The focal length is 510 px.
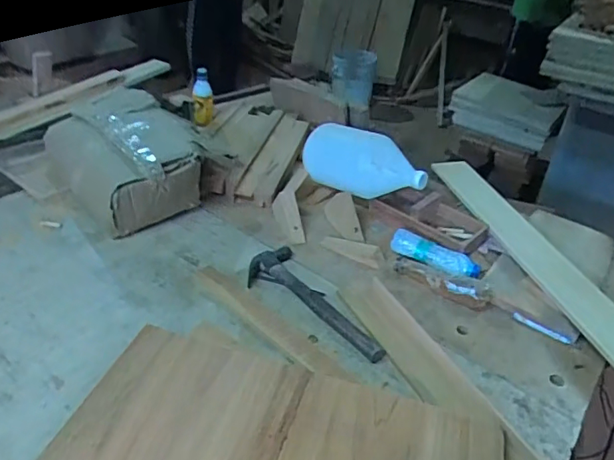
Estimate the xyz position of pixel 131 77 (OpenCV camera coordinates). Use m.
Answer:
(-0.594, -0.516, 1.718)

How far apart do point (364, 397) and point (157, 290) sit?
45.8 centimetres

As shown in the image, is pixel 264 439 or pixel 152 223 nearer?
pixel 264 439

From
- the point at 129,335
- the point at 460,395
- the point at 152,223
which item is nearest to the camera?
the point at 460,395

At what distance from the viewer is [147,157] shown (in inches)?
44.93

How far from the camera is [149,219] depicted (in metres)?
1.122

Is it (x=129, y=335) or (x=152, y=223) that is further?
(x=152, y=223)

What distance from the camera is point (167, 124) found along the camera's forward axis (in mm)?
1238

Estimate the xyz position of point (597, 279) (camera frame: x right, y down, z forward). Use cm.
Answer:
(59.7, 10.2, 104.6)

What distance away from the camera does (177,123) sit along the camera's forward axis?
123.5 cm

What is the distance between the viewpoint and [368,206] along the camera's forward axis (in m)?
1.266

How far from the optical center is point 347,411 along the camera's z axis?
2.360 ft

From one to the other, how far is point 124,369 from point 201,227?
44.9cm

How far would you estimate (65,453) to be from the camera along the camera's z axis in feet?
2.189

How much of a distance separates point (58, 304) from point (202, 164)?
16.40 inches

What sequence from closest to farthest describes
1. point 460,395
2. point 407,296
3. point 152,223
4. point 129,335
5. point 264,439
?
point 264,439, point 460,395, point 129,335, point 407,296, point 152,223

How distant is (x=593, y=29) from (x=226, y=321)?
4.442 feet

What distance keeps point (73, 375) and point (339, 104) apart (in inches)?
43.95

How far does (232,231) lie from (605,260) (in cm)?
82.6

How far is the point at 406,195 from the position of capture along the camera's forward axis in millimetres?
1255

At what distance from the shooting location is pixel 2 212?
46.01 inches

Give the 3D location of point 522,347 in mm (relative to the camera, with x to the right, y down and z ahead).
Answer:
(386, 211, 910)

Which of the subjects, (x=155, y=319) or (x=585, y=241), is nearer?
(x=155, y=319)
